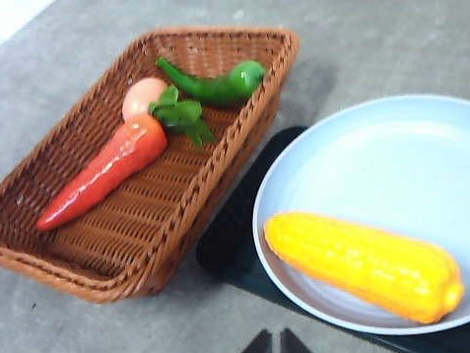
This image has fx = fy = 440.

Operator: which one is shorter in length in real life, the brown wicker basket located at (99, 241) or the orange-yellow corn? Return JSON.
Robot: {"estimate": "orange-yellow corn"}
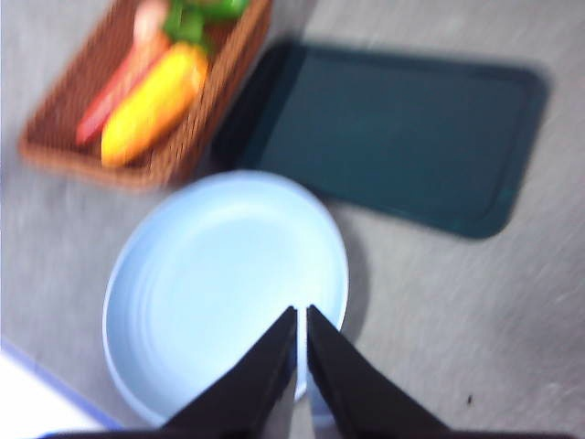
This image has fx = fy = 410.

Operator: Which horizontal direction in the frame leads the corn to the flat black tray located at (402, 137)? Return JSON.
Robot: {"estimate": "right"}
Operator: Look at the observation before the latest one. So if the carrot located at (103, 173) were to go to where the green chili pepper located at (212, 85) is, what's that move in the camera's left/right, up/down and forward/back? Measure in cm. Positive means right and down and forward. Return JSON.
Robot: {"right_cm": 9.0, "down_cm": -8.4, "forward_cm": 2.4}
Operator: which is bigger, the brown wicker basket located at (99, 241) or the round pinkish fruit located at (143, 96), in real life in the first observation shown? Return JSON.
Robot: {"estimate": "brown wicker basket"}
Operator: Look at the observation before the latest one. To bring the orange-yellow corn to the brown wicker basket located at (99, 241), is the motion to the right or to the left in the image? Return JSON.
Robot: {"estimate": "left"}
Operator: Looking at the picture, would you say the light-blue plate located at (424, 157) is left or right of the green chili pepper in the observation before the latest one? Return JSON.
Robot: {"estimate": "right"}
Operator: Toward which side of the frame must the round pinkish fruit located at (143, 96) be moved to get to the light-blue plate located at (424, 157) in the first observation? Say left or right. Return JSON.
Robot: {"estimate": "right"}
